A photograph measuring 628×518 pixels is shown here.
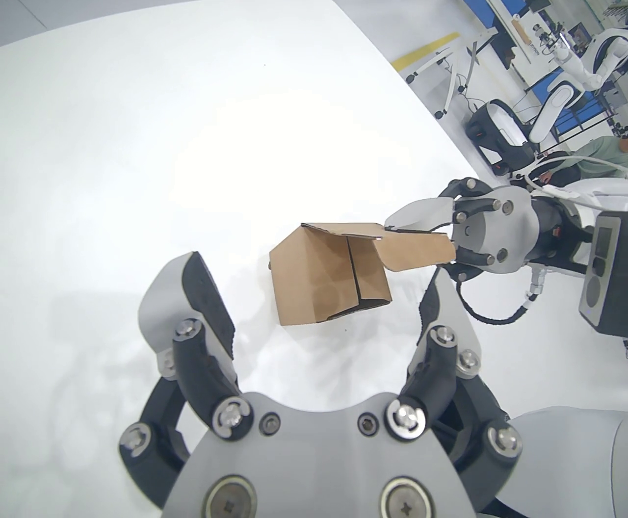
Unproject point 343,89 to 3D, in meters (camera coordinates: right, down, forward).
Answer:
(0.040, -0.306, 0.412)

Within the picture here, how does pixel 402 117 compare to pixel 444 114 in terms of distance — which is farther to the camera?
pixel 444 114

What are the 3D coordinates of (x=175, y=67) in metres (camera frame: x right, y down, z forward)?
(-0.173, -0.227, 0.261)

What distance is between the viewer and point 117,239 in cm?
19.2

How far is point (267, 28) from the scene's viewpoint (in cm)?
36.1

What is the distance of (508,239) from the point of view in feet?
0.61

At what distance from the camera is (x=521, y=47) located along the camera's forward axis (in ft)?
4.33

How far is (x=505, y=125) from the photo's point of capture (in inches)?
73.23

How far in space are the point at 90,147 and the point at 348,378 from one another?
343 millimetres

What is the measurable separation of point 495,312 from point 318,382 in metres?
1.89

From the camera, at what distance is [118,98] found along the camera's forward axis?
8.69 inches

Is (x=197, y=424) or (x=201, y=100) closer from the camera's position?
(x=197, y=424)

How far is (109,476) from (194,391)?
0.611ft

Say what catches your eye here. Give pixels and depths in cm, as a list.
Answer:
- carton (319, 285): 18.7 cm

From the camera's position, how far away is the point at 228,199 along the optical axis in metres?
0.25

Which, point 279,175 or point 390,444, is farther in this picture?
point 279,175

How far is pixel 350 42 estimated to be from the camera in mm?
471

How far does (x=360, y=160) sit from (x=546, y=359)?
254.6cm
